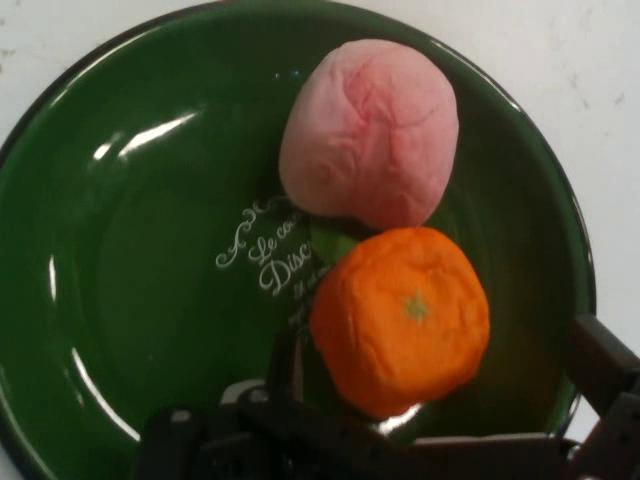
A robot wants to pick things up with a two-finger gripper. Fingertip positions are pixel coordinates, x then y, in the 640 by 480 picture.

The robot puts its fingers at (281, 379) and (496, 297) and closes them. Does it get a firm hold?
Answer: Yes

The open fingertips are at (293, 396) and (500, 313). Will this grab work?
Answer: Yes

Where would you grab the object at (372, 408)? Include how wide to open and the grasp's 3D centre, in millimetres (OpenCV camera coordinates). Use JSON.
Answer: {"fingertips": [[316, 252], [473, 415]], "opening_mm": 81, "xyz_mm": [26, 34, 223]}

